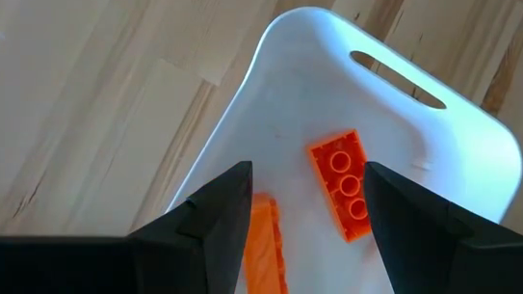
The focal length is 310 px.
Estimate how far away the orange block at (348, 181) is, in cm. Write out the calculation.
Real size ≈ 6.4 cm
Opposite edges: (330, 138), (370, 232)
Apparent size = √((370 - 330)² + (232 - 138)²) = 102 px
Depth = focal length × real size / apparent size = 310 × 6.4 / 102 = 19.5 cm
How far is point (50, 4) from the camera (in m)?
0.191
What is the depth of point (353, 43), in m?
0.146
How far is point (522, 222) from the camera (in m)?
0.232
